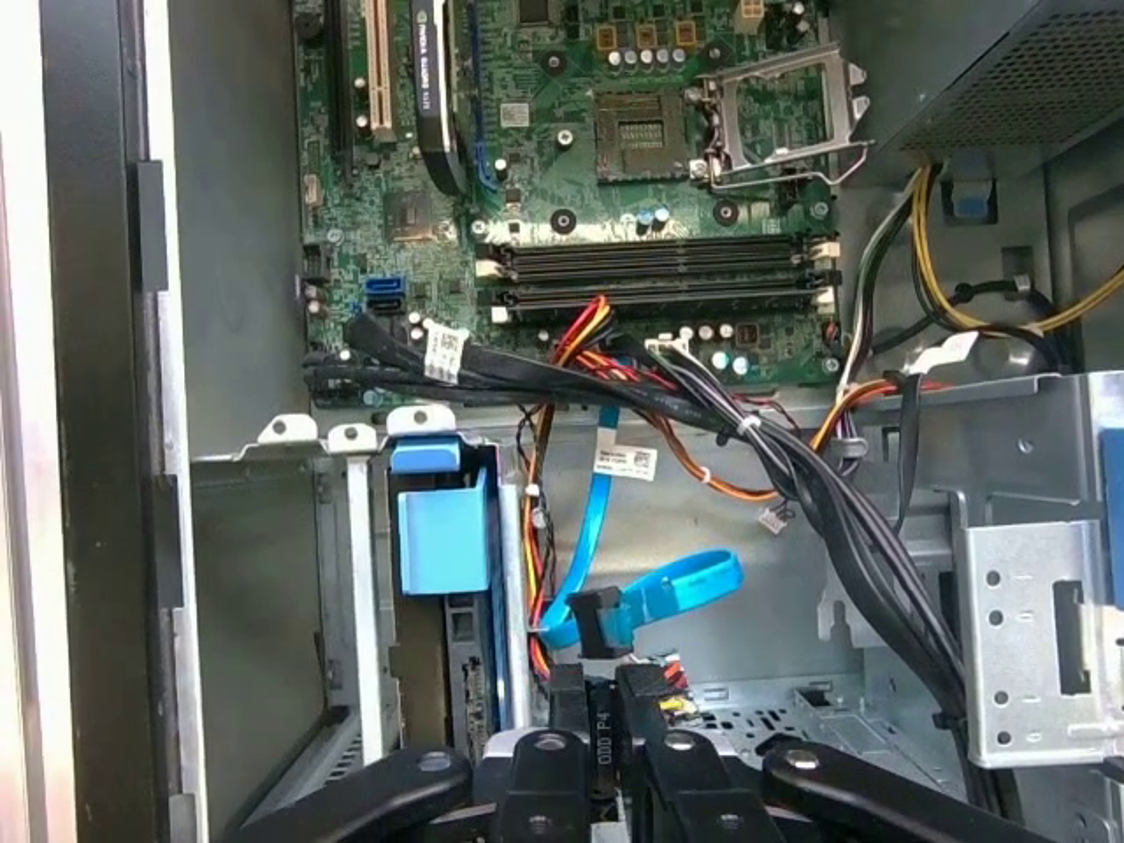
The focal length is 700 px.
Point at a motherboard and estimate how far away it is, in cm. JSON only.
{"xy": [633, 158], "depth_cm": 32.0}
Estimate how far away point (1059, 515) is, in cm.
18.7
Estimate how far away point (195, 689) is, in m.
0.17
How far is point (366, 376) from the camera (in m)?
0.27
